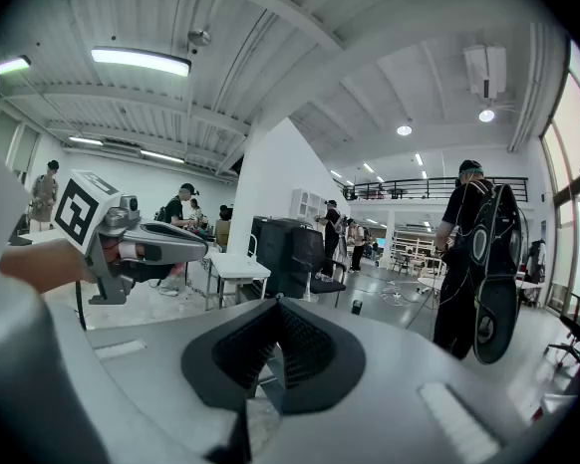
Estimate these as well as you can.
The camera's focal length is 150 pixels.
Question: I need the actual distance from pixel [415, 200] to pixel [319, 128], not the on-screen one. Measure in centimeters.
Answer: Straight line: 478.5 cm.

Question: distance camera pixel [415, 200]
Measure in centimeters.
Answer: Approximately 446.2 cm.

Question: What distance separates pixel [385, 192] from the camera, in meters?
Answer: Pixel [385, 192] sits about 6.019 m away.

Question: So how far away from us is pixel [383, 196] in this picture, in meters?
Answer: That's 6.101 m.

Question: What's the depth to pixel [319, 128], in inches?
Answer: Roughly 224.6 in from the viewpoint.

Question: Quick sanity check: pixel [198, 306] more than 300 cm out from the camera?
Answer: no

